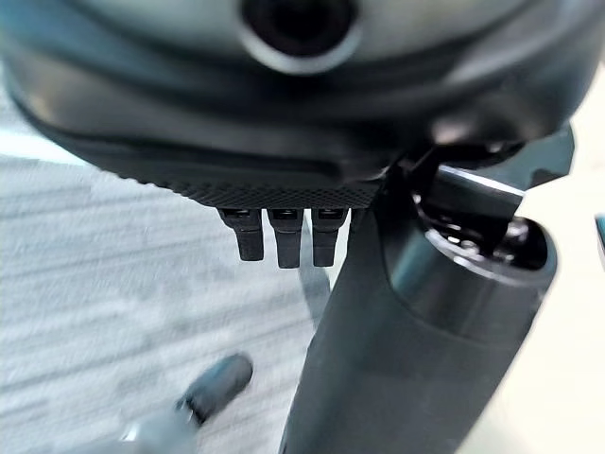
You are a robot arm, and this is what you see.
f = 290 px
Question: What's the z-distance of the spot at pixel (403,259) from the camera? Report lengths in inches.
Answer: 2 inches

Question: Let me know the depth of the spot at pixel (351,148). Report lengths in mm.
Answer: 54 millimeters

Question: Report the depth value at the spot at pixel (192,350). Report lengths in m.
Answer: 0.56 meters

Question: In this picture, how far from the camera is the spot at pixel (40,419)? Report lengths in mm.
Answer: 482 millimeters

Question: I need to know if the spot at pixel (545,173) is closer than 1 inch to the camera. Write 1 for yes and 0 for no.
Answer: 0

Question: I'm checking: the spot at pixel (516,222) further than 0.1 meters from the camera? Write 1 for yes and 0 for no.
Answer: 0

